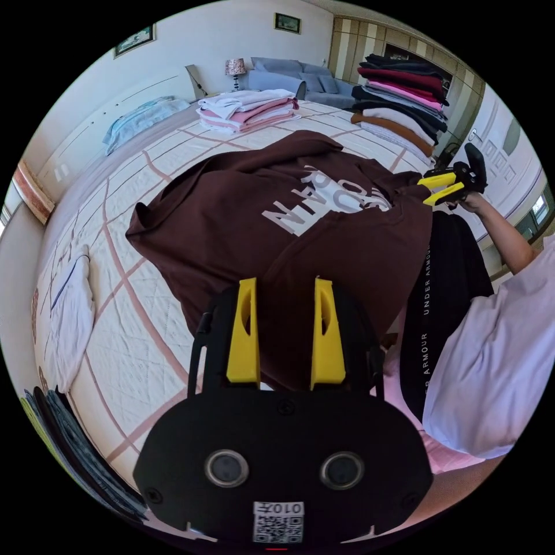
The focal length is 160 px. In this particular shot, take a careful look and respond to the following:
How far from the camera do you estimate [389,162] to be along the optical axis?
336 mm

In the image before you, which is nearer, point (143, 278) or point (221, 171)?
point (143, 278)

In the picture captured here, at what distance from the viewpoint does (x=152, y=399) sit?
139 millimetres

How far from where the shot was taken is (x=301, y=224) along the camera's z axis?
21.9 centimetres

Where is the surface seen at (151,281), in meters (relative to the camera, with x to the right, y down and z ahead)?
(-0.187, -0.003, 0.195)

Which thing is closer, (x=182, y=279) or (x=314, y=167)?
(x=182, y=279)

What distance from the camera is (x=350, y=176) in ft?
0.846

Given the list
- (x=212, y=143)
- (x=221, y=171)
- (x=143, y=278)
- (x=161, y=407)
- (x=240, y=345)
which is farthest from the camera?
(x=212, y=143)

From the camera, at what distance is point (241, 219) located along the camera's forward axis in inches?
8.38

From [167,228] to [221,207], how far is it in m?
0.102

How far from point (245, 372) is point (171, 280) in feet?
0.614

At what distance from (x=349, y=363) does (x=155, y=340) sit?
0.222 meters

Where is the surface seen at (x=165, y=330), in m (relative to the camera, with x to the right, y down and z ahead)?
(-0.145, 0.060, 0.172)

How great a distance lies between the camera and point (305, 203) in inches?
9.20

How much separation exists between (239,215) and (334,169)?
214 millimetres

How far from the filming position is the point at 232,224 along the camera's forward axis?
21.1cm

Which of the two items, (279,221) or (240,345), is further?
(279,221)

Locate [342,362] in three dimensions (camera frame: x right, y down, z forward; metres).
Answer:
(0.029, 0.036, 0.066)

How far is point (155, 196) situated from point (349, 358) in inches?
17.18

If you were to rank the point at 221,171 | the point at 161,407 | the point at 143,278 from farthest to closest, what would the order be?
the point at 221,171 → the point at 143,278 → the point at 161,407

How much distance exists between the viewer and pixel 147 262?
0.680 ft

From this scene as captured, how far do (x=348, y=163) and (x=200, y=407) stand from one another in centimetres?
42.3

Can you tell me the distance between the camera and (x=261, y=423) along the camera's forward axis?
0.041 meters
